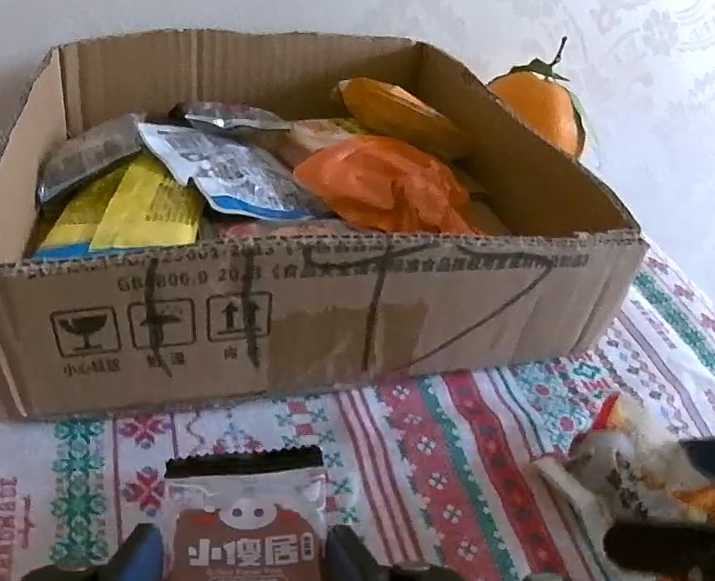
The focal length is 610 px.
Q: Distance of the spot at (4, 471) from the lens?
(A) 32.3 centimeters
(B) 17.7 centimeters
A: (B)
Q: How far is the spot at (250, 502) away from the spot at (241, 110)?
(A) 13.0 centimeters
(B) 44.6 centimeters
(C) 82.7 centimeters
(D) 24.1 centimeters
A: (D)
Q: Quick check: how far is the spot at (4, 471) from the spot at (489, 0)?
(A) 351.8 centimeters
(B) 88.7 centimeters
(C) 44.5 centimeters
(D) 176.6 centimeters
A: (C)
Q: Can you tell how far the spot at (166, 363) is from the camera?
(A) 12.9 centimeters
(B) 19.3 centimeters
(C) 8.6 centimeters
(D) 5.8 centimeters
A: (B)
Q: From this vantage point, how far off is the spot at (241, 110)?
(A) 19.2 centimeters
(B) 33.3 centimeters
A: (B)
